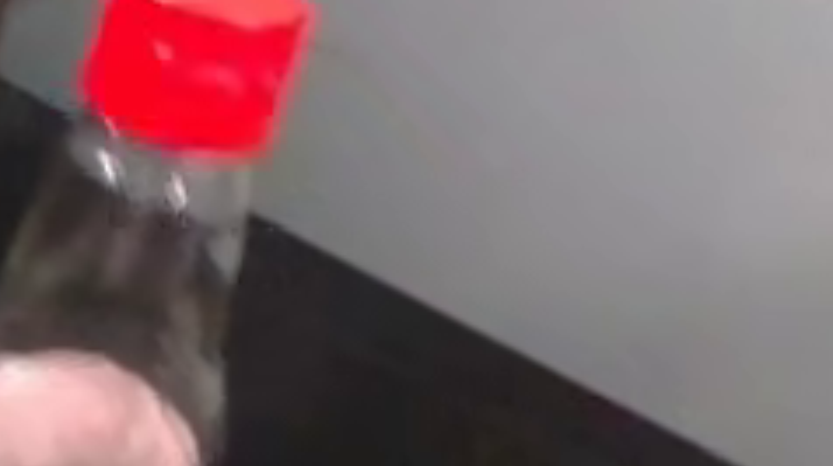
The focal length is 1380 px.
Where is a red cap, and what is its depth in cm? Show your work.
Position in the image: (208, 26)
Endpoints: (103, 17), (294, 73)
Size in pixels = sqrt((294 - 103)^2 + (73 - 17)^2) = 199 px
True size ≈ 2.8 cm
Depth = focal length * true size / size in pixels = 1380 * 2.8 / 199 = 19.4 cm
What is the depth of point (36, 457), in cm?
20.9
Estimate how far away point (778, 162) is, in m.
0.754
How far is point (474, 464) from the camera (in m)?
0.415
